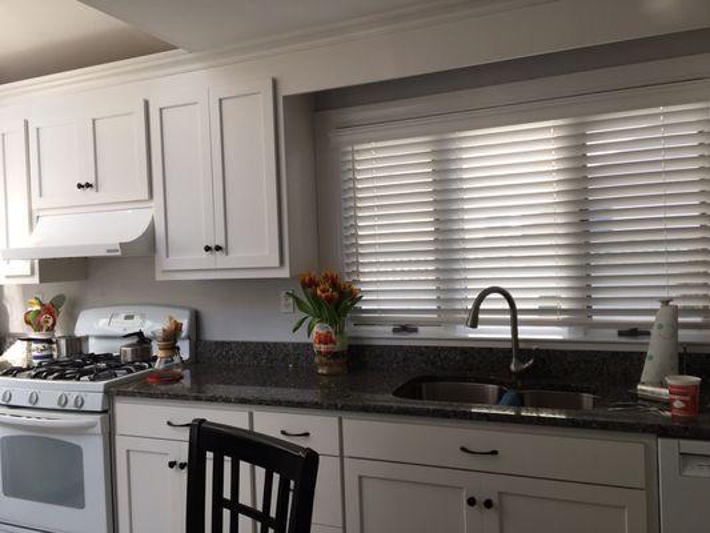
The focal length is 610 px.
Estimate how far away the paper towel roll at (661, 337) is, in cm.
194.8
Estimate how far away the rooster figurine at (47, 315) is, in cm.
320.7
